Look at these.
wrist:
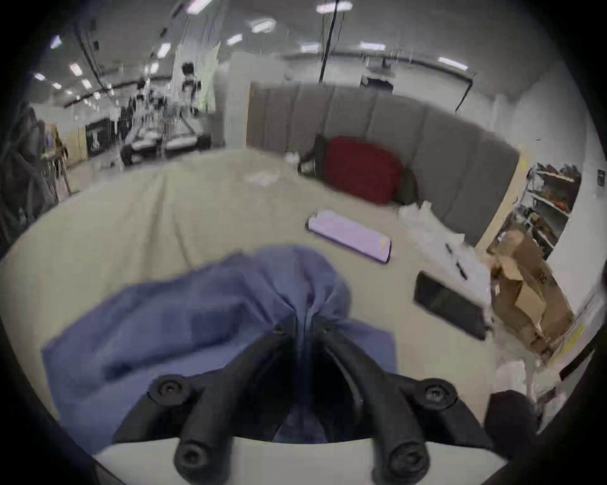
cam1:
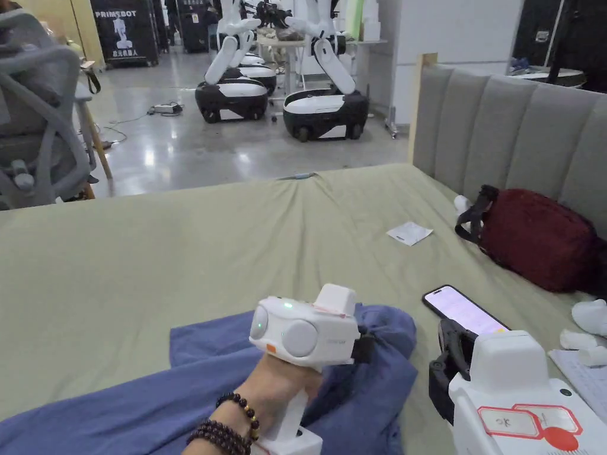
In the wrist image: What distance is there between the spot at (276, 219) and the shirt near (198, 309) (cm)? 21.4 centimetres
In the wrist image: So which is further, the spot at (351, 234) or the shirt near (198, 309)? the spot at (351, 234)
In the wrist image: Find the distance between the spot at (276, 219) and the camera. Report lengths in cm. 31.5 centimetres
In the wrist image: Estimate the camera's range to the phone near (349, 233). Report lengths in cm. 30.3 centimetres
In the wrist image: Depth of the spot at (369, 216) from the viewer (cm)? 38.8 centimetres
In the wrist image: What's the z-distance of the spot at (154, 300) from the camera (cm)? 13.0 centimetres
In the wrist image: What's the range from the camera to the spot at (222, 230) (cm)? 26.3 centimetres
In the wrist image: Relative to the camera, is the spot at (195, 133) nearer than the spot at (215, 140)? yes
